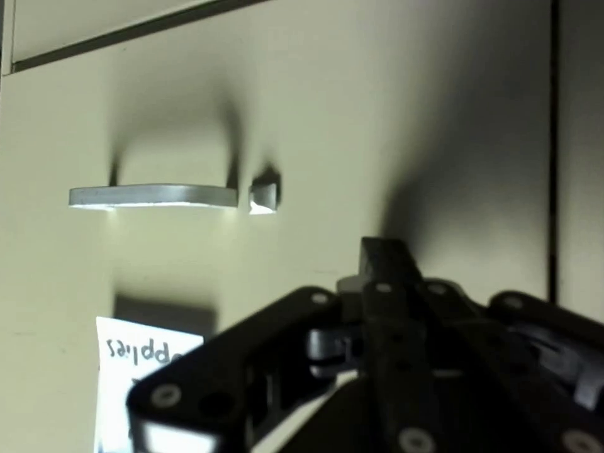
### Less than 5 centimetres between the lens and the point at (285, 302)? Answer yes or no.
no

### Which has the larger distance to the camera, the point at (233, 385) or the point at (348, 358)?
the point at (348, 358)

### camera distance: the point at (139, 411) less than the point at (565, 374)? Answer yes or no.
yes

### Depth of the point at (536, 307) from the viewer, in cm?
11.8 centimetres

